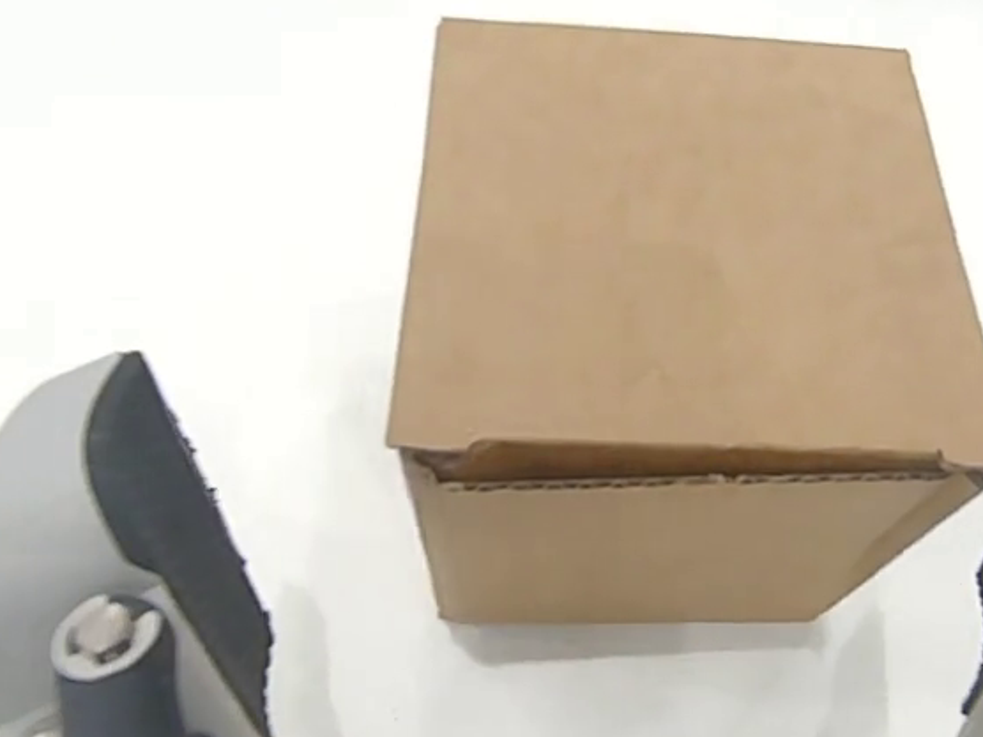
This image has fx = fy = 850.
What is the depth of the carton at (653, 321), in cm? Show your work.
Real size ≈ 7.6 cm
Edges: (400, 321), (980, 321)
Apparent size = 980 - 400 = 580 px
Distance from the camera = focal length * real size / apparent size = 850 * 7.6 / 580 = 11.1 cm
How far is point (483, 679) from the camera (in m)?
0.167
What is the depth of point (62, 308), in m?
0.201
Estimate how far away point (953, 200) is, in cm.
23.4
